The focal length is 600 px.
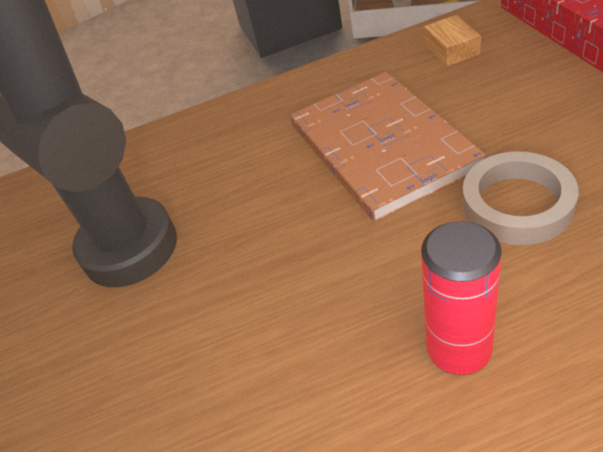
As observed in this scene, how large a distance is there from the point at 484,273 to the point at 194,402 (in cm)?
27.3

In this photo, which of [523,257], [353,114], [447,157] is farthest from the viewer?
[353,114]

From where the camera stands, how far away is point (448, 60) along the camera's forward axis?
76.7 cm

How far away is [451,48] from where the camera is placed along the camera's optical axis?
75.6 cm

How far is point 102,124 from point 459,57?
47.4cm

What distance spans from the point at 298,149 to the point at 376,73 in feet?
0.560

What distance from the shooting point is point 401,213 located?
0.615 m

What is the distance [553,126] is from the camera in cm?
66.2

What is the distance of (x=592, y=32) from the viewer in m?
0.696

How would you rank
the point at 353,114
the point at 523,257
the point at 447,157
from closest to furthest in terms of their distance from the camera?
1. the point at 523,257
2. the point at 447,157
3. the point at 353,114

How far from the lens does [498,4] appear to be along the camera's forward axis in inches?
33.55

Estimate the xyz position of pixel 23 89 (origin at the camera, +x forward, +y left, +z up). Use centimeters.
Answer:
(46.9, 21.8, 10.7)

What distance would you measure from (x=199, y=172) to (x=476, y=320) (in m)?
0.409

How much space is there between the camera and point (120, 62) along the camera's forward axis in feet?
8.643

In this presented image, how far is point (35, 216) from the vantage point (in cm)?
72.2

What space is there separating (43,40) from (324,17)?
82.66 inches

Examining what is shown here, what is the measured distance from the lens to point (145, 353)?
0.556 meters

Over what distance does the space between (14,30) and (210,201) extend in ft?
0.950

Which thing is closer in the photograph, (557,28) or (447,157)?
(447,157)

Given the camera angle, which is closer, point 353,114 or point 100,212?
point 100,212

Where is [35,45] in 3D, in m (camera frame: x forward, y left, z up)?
(0.455, 0.203, 0.138)

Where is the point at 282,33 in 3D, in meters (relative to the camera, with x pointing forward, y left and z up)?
(2.397, 0.078, 0.774)
